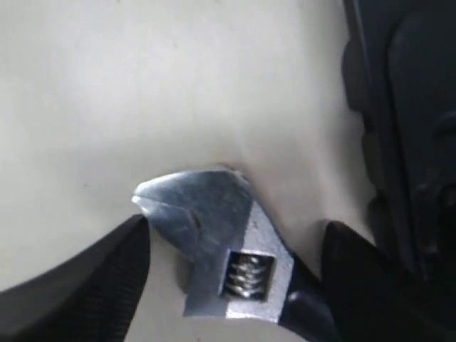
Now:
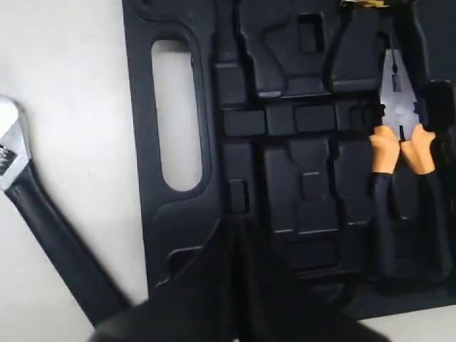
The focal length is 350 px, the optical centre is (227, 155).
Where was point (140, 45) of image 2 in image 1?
out of view
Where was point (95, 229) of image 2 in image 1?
[260, 104]
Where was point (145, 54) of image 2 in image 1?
out of view
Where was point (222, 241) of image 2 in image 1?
on the gripper
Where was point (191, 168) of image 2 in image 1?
out of view
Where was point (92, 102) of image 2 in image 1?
out of view
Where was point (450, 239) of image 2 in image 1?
out of view
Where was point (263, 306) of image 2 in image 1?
on the gripper
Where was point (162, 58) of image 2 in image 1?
out of view
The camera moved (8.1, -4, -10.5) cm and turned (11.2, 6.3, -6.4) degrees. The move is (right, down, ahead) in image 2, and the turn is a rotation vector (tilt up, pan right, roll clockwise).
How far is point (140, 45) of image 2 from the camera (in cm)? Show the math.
In image 1: out of view, so can't triangulate
Estimated depth ≈ 20.3 cm
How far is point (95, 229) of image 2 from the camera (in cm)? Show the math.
In image 1: (260, 104)
Lens distortion: small
With the camera's turn undone = (260, 104) rotated by (-11.2, -6.3, 6.4) degrees = (223, 175)
Disparity in x = 223 − 95 = 128 px
Pixels from centre = 223 − 227 = -4 px
Depth = (focal length × move right − pixels from centre × move ahead) / disparity = (350 × 8.1 − (-4) × (-10.5)) / 128 = (2835 − 42) / 128 = 2793 / 128 = 21.8 cm
